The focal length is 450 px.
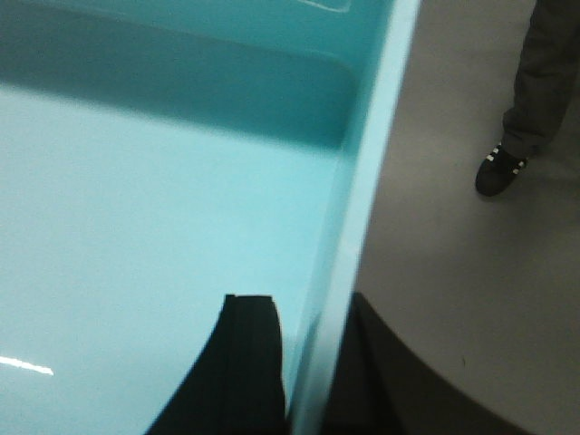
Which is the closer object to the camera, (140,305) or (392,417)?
(392,417)

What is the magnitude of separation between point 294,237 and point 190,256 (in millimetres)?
50

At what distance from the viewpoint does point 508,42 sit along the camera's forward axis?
5.232 feet

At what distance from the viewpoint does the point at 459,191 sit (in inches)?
51.08

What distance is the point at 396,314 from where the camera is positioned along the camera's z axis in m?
1.16

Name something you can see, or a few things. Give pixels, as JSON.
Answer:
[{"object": "black shoe", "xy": [500, 171]}]

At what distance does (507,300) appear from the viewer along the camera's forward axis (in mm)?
1153

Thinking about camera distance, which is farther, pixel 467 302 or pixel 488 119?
pixel 488 119

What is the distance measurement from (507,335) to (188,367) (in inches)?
43.26

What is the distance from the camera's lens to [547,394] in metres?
1.12

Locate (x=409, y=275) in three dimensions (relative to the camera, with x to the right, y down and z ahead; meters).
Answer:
(0.320, 0.194, 1.203)

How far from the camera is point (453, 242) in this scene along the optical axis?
121.5cm

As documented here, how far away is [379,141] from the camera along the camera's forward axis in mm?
113

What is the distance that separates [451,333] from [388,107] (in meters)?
1.11

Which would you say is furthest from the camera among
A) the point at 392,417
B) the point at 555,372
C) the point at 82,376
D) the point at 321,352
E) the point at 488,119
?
the point at 488,119

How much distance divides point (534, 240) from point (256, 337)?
4.316ft

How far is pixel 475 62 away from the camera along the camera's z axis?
1567mm

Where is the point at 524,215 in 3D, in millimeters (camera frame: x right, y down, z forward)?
(643, 34, 1238)
